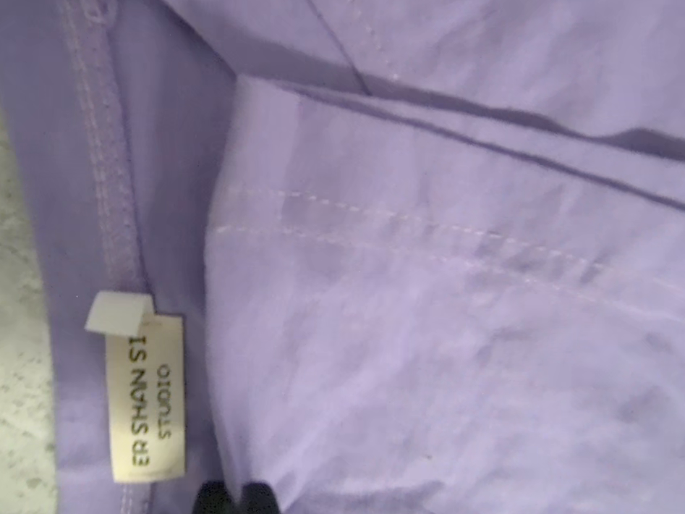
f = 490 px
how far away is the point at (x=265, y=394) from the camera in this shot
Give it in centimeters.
10.7 cm
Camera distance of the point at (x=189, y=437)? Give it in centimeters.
11.1 cm
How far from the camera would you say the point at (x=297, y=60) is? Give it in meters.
0.088 m
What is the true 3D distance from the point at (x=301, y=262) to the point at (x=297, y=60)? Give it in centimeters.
3.6 cm
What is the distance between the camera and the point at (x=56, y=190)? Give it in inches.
3.4 in
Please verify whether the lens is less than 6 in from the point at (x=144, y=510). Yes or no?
yes
